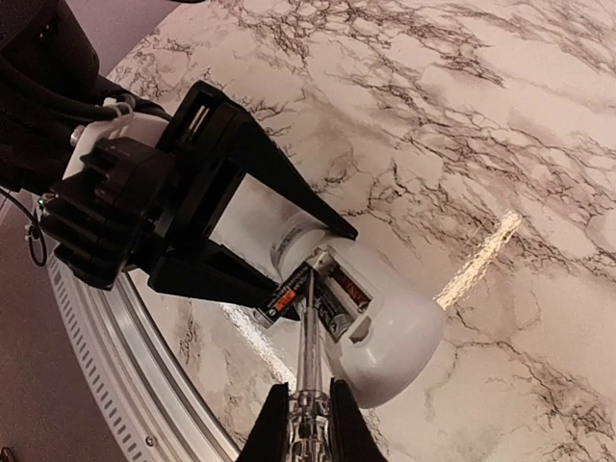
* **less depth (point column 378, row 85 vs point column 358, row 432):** Point column 358, row 432
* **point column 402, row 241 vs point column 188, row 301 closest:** Point column 402, row 241
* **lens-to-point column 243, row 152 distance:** 0.141m
